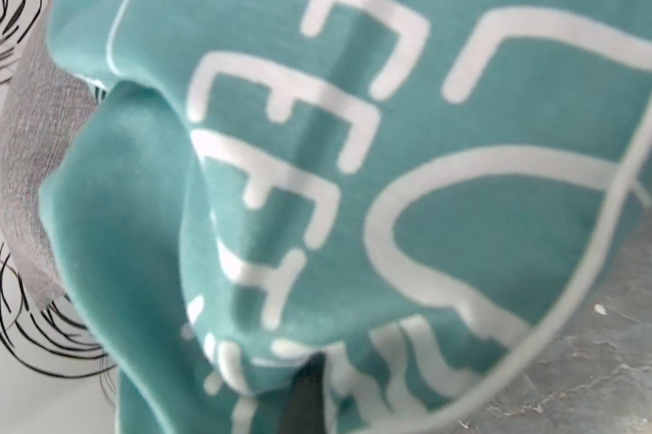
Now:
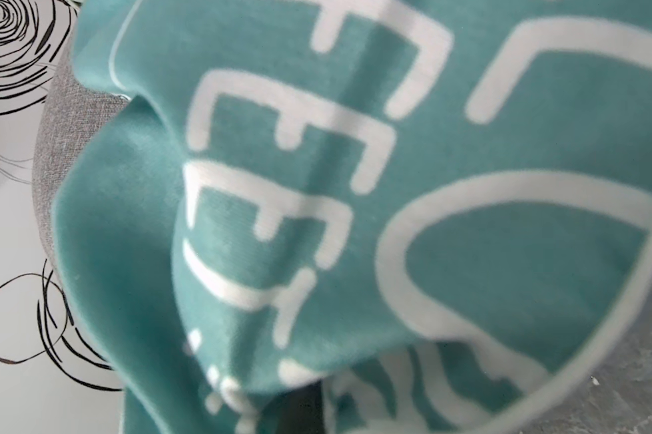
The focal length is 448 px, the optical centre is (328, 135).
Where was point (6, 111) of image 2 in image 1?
out of view
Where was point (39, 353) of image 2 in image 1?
out of view
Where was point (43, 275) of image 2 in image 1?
out of view
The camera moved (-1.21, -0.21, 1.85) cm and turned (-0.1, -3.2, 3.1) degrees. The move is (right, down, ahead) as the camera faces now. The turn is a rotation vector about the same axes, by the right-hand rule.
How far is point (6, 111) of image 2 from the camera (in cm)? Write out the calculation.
In image 1: out of view, so can't triangulate
Estimated depth ≈ 74.4 cm
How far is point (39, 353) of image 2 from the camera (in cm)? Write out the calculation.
In image 1: out of view, so can't triangulate
Estimated depth ≈ 69.7 cm
